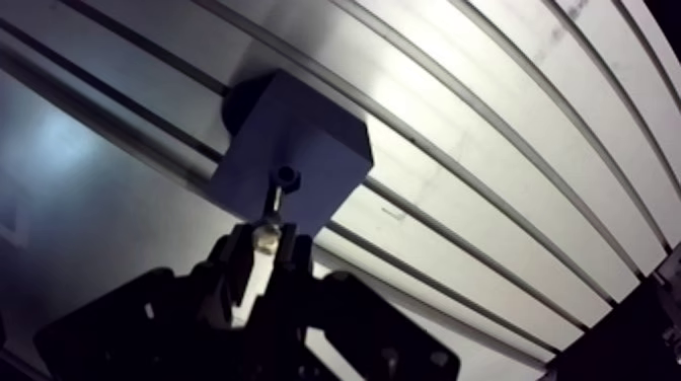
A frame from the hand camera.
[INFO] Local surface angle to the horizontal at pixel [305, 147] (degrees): 3
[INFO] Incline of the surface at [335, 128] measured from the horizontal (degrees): 89
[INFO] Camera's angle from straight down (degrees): 29
